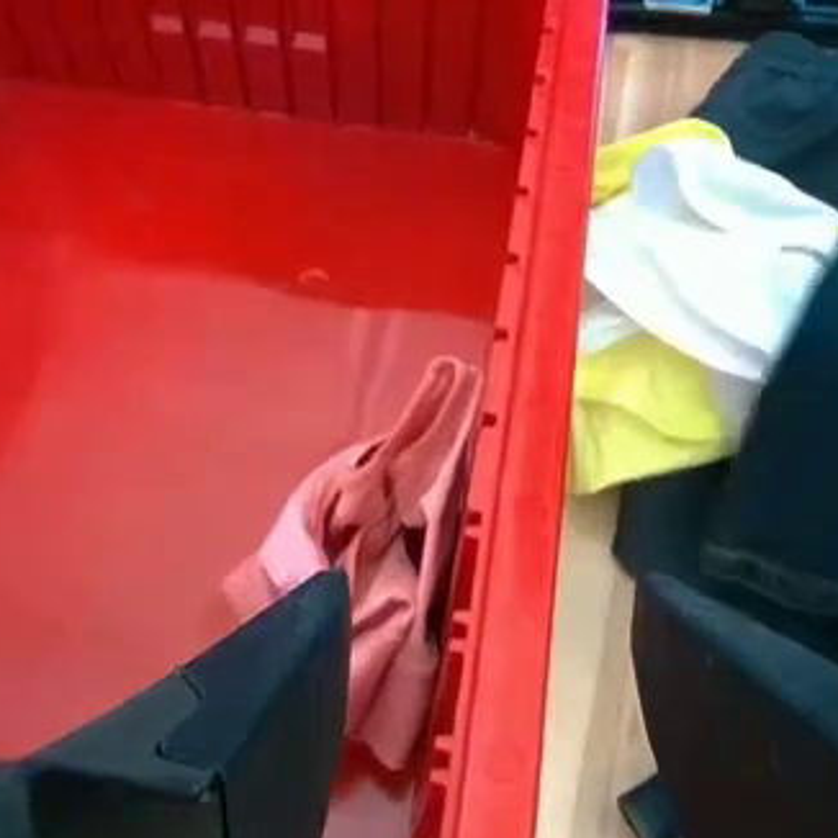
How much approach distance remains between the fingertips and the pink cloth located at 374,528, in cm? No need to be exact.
20 centimeters
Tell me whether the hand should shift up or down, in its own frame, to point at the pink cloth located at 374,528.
down
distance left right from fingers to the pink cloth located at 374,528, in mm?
28 millimeters left
